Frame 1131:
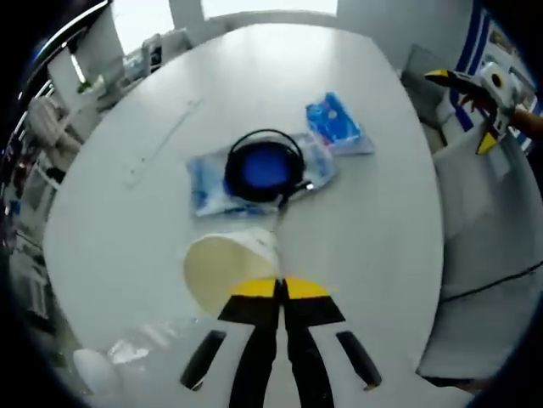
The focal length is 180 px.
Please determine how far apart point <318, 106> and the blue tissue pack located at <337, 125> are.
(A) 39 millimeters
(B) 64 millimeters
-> (B)
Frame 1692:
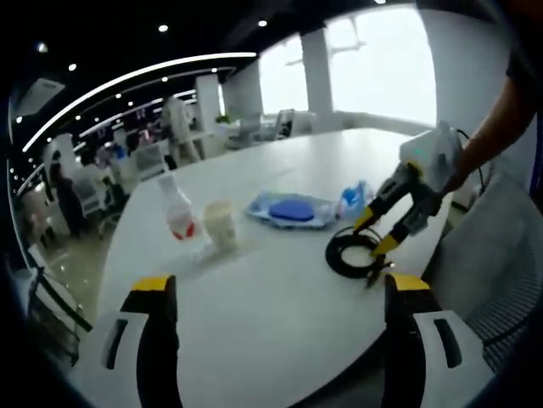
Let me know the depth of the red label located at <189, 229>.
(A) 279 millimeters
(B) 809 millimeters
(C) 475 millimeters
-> (A)
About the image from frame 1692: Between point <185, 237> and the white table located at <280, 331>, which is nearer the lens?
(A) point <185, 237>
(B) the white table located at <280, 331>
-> (B)
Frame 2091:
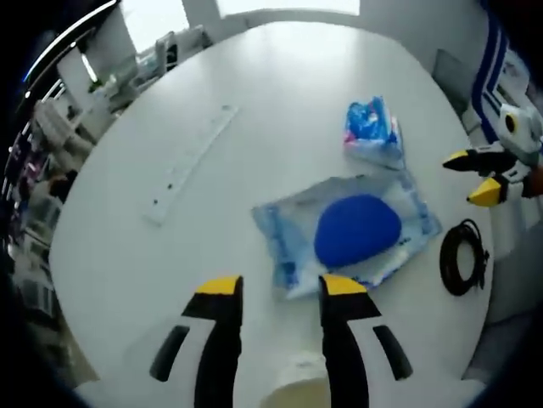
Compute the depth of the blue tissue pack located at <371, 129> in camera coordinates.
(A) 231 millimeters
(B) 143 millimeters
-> (A)
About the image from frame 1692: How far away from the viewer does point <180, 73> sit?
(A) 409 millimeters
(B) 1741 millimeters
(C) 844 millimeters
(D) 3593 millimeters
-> (D)
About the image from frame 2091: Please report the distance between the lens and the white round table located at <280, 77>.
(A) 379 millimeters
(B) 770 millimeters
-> (A)
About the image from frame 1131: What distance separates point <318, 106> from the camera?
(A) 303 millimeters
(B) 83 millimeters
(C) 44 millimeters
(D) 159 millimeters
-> (A)
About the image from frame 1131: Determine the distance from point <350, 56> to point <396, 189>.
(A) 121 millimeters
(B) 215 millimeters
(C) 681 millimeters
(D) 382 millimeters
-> (C)
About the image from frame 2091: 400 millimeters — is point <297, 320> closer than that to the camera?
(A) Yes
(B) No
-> (A)
